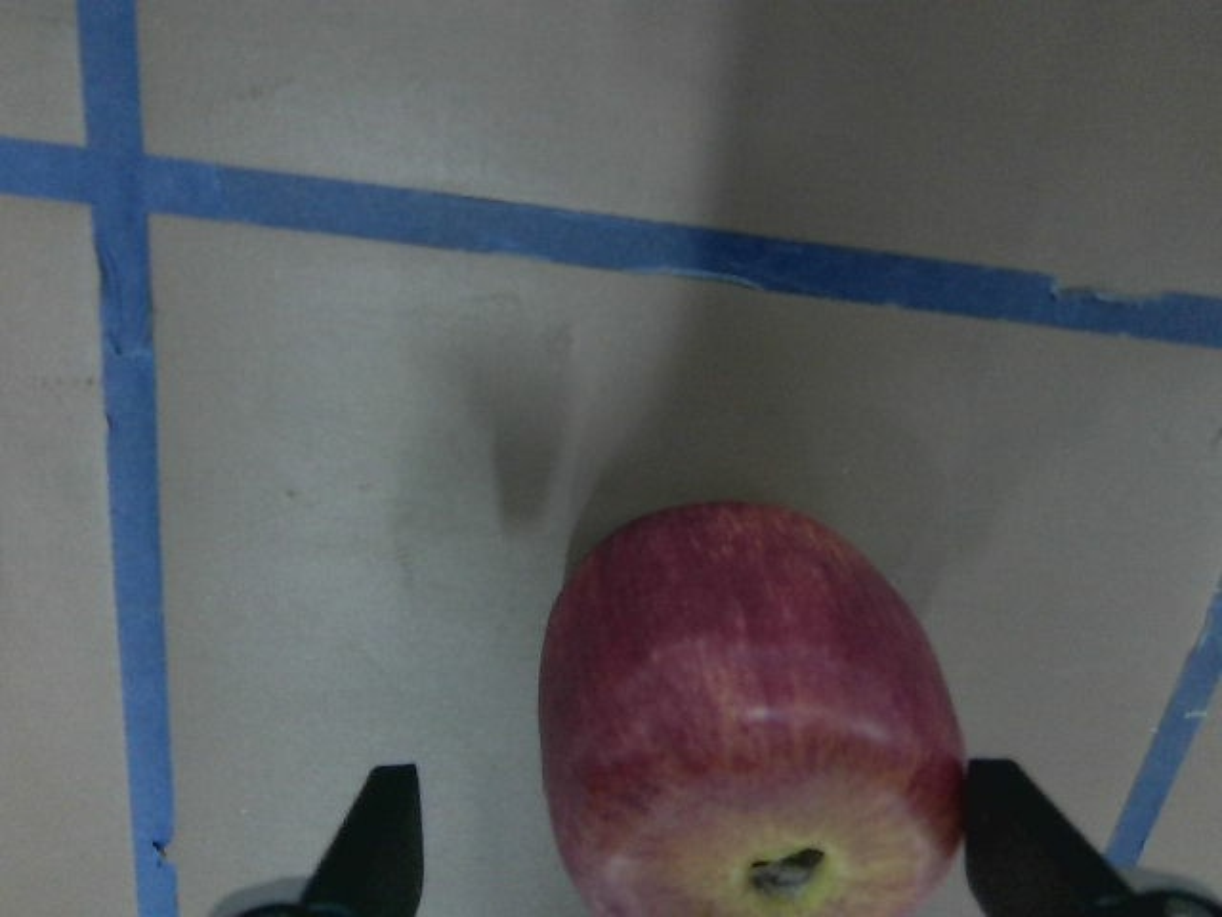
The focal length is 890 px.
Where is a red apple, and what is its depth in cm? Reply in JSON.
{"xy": [753, 744], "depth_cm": 13.0}
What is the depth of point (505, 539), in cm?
18.9
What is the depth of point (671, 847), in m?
0.135
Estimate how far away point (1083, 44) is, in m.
0.158
